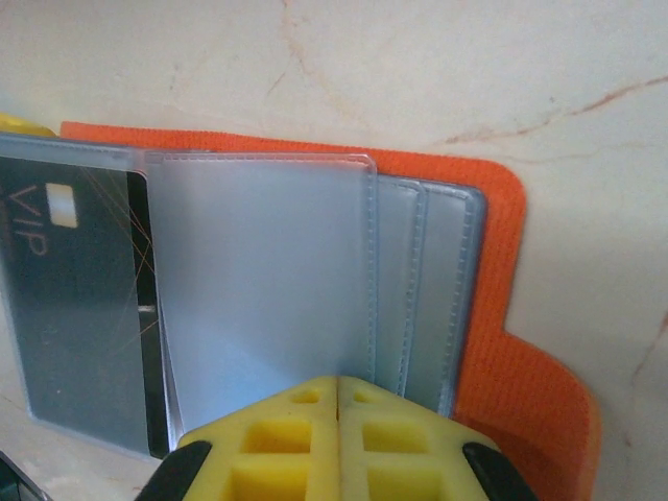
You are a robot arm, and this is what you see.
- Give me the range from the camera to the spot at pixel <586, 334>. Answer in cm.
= 6.8
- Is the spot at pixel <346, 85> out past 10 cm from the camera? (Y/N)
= N
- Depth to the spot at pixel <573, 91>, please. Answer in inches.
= 2.4
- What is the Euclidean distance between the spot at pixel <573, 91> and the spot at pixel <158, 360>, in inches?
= 4.5
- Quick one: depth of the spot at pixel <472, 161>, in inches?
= 2.8
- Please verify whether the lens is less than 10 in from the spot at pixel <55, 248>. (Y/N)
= Y
